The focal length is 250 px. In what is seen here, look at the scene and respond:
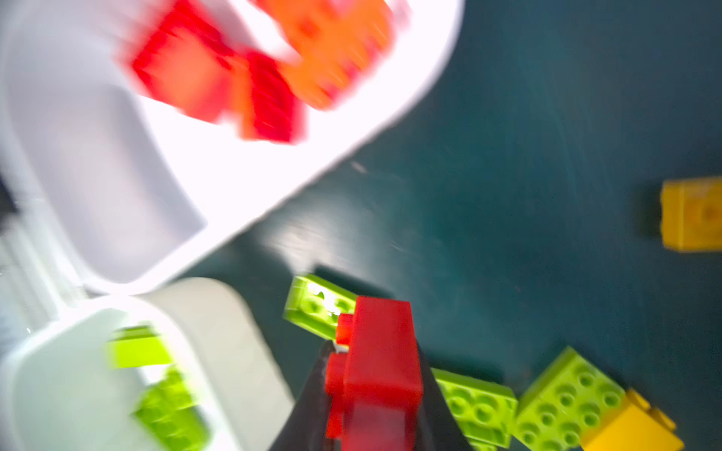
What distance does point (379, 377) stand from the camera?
6.4cm

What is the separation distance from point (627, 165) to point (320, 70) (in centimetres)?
18.3

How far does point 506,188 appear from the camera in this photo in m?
0.158

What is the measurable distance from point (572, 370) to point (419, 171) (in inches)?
5.73

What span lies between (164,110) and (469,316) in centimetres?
26.9

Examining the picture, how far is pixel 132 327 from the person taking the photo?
19.8 cm

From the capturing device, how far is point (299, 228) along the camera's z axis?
0.187m

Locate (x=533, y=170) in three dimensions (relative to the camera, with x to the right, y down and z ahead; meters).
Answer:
(0.105, -0.022, 0.155)

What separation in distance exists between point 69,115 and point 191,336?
0.538ft

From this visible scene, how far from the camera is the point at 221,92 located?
6.33 inches

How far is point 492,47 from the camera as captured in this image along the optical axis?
153 millimetres

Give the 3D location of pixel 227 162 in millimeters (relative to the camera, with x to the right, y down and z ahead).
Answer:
(-102, -33, 192)

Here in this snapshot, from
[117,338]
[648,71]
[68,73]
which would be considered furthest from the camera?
[117,338]

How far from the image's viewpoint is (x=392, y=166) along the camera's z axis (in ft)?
0.559

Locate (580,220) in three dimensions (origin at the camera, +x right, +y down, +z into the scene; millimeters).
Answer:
(132, 6, 152)

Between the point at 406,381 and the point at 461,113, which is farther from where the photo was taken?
the point at 461,113

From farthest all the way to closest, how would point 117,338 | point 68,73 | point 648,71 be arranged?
point 117,338 > point 68,73 > point 648,71

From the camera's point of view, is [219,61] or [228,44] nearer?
[219,61]

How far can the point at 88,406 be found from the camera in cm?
19.9

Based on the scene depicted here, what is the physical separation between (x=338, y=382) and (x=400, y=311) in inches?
1.10

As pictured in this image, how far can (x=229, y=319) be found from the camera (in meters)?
0.173

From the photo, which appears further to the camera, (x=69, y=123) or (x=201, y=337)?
(x=69, y=123)

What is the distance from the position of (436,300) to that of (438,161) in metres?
0.088
